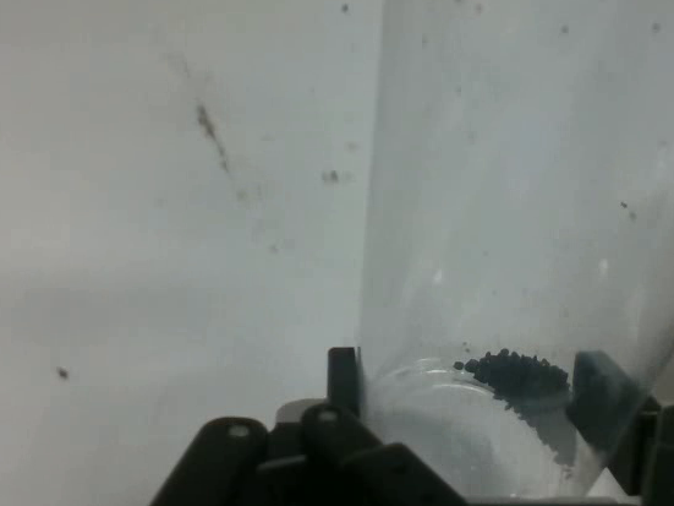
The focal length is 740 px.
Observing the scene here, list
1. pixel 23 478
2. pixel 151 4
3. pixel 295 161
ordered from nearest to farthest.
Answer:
pixel 23 478, pixel 295 161, pixel 151 4

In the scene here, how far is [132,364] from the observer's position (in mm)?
248

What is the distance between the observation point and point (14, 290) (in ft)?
0.867

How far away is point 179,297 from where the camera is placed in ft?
0.865

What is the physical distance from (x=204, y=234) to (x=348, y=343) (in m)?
0.071

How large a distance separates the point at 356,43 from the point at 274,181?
9.2 cm

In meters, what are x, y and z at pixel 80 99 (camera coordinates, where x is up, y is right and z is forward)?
(0.066, -0.110, 0.321)

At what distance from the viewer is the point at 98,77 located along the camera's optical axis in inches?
12.96

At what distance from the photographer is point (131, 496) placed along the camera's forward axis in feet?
0.731

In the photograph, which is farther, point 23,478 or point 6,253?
point 6,253

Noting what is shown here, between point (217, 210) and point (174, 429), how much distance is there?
0.292 feet

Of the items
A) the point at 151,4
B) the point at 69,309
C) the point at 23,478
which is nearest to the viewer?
the point at 23,478

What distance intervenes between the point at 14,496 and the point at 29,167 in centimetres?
13.3

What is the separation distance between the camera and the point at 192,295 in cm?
26.4

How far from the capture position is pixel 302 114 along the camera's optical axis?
318 mm

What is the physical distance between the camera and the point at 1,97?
321 millimetres

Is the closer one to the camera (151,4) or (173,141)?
(173,141)

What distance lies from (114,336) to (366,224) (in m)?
0.099

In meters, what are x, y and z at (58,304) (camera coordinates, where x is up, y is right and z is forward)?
(-0.018, -0.097, 0.261)

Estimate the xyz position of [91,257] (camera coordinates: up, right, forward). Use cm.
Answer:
(-0.2, -9.0, 27.3)

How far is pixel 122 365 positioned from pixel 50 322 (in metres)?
0.032

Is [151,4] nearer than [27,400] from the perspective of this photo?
No

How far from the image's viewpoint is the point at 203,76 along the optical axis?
33.1 cm
